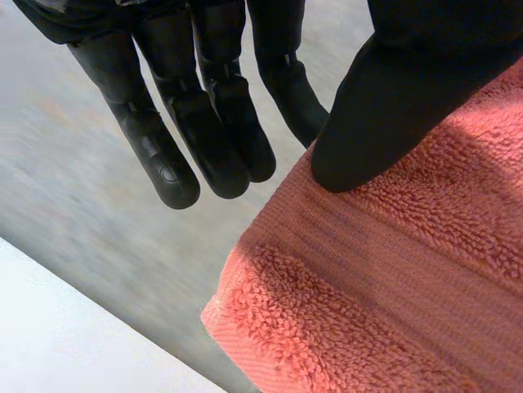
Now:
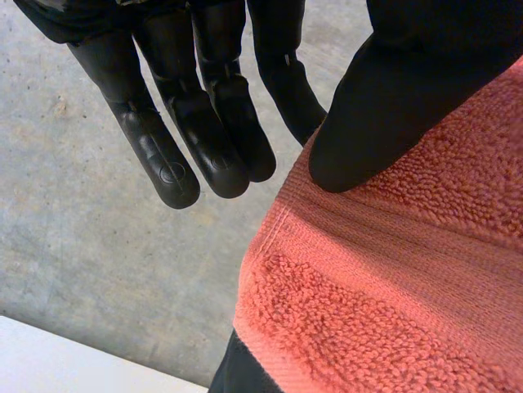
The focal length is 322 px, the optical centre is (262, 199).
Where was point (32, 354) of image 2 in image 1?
[107, 335]
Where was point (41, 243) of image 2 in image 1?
[130, 241]
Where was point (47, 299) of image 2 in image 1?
[122, 289]
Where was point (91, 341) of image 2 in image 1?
[148, 334]
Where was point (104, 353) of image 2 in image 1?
[158, 347]
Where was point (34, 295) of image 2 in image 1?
[112, 283]
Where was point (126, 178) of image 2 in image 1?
[214, 203]
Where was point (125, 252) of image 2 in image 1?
[196, 265]
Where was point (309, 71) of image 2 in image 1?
hidden
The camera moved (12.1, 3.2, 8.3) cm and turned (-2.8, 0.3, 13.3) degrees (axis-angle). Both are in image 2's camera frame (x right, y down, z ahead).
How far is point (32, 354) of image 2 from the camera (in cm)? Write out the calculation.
Same point in image 1: (107, 335)
Lens distortion: small
Corrected for the turn = (107, 335) rotated by (2.8, -0.3, -13.3) degrees = (141, 349)
Parallax in x = 141 − 32 = 109 px
Pixels from centre = 141 − 262 = -121 px
Depth = (focal length × move right − pixels from centre × move ahead) ÷ parallax = (322 × 12.1 − (-121) × 8.3) ÷ 109 = (3896.2 − (-1004.3)) ÷ 109 = 4900.5 ÷ 109 = 45.0 cm
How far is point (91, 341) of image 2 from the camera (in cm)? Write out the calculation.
Same point in image 1: (148, 334)
Lens distortion: small
Corrected for the turn = (148, 334) rotated by (2.8, -0.3, -13.3) degrees = (180, 338)
Parallax in x = 180 − 91 = 89 px
Pixels from centre = 180 − 262 = -82 px
Depth = (focal length × move right − pixels from centre × move ahead) ÷ parallax = (322 × 12.1 − (-82) × 8.3) ÷ 89 = (3896.2 − (-680.6)) ÷ 89 = 4576.8 ÷ 89 = 51.4 cm
